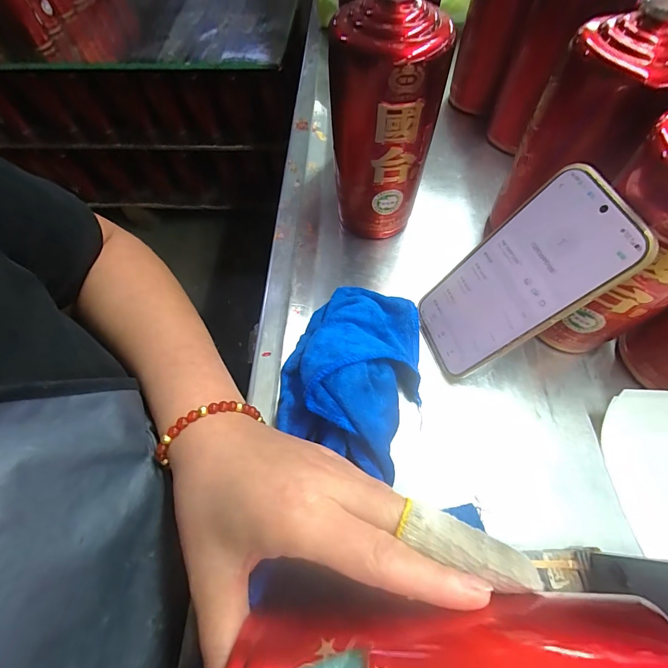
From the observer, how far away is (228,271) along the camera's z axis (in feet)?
4.185

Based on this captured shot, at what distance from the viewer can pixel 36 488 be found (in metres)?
0.159

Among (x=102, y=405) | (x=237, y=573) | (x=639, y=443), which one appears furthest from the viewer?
(x=639, y=443)

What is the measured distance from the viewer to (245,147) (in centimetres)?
90.1

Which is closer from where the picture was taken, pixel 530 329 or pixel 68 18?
pixel 530 329

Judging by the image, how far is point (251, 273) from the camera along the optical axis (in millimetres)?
1281

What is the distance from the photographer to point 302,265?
34.3 centimetres

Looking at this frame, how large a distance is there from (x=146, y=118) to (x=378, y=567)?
3.557 ft

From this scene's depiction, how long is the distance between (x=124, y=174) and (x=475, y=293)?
1.122 m

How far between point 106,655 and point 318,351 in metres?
0.187

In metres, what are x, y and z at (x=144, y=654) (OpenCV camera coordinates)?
(-0.098, 0.166, 0.202)

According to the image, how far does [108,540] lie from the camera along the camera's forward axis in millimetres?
178

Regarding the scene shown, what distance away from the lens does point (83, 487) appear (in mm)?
178

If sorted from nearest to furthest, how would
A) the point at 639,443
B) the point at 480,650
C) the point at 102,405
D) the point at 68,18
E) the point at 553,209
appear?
1. the point at 480,650
2. the point at 102,405
3. the point at 553,209
4. the point at 639,443
5. the point at 68,18

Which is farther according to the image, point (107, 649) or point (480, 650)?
point (107, 649)

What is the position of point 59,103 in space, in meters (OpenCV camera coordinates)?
(-0.649, -0.549, 0.853)

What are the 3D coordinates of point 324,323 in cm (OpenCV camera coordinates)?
(-0.7, -0.9, 28.3)

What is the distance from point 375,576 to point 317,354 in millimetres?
142

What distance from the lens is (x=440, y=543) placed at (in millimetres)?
158

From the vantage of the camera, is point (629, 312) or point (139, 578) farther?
point (629, 312)

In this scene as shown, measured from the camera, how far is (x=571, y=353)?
0.296 meters

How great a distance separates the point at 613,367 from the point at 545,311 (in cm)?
13.2

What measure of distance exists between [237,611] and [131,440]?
0.326 ft
